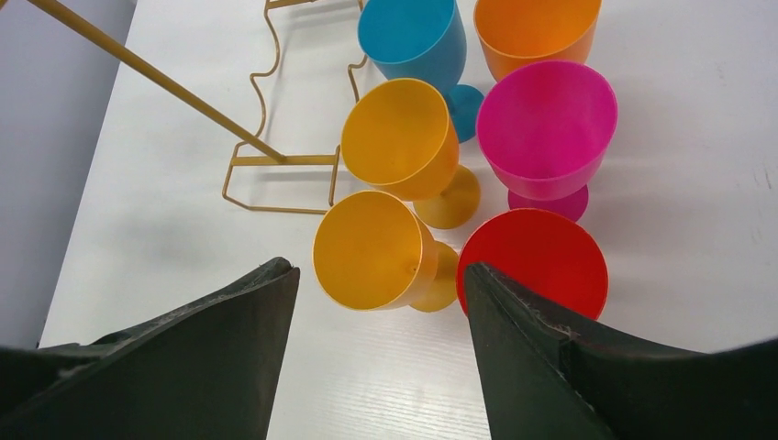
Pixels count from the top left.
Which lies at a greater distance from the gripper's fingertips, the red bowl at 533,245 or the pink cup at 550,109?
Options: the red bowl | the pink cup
the pink cup
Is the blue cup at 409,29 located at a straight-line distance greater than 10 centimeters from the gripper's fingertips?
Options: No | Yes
Yes
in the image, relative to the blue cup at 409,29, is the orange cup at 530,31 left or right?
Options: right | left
right
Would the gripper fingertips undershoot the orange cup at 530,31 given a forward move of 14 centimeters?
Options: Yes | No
Yes
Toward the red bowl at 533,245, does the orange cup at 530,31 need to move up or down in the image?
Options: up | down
down
